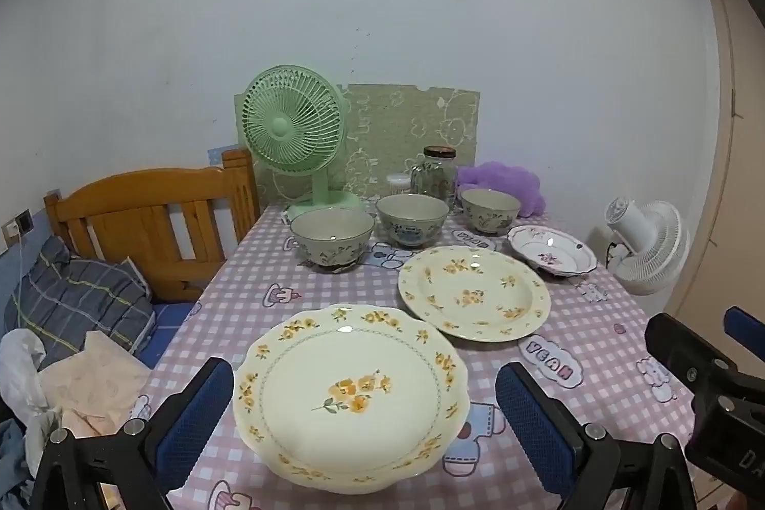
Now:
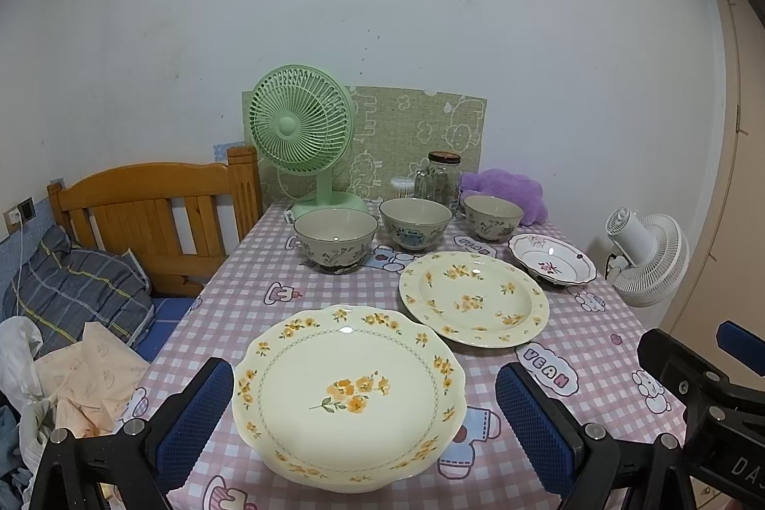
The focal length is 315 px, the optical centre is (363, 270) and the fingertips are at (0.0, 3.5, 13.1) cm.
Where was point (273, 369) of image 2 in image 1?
[274, 371]
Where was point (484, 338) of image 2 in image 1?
[486, 332]
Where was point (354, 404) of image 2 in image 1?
[357, 404]
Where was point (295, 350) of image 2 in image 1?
[295, 352]
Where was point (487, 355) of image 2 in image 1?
[489, 349]
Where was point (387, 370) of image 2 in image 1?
[389, 368]
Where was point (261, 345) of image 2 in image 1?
[260, 348]
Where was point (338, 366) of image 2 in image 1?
[339, 366]
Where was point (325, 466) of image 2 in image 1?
[328, 468]
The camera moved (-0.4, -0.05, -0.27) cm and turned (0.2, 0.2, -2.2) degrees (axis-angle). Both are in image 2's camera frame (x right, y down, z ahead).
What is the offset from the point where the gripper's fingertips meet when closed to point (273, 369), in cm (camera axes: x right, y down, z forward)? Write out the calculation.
Same point in image 1: (274, 371)
Lens distortion: small
Corrected for the turn = (274, 371) rotated by (-0.2, -0.2, 2.2) degrees = (269, 369)
Shift in x = 269 - 273 = -4 px, too small to triangulate
Depth by eye: about 29.7 cm
Right of the camera: about -9.1 cm
Down from the camera: about 10.0 cm
Offset = (right, down, depth) - fingertips = (-9.1, 10.0, 29.7) - (0.0, 3.5, 13.1) = (-9.1, 6.5, 16.6) cm
Between the fingers? no
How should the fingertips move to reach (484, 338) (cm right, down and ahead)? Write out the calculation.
Same point in image 1: (486, 332)
Lens distortion: small
Corrected for the turn = (486, 332) rotated by (-0.2, -0.2, 2.2) degrees = (482, 338)
Shift in x = 482 - 484 = -2 px, too small to triangulate
Depth by eye: about 31.5 cm
Right of the camera: about 13.0 cm
Down from the camera: about 7.4 cm
Offset = (right, down, depth) - fingertips = (13.0, 7.4, 31.5) - (0.0, 3.5, 13.1) = (13.0, 3.9, 18.4) cm
Between the fingers? no
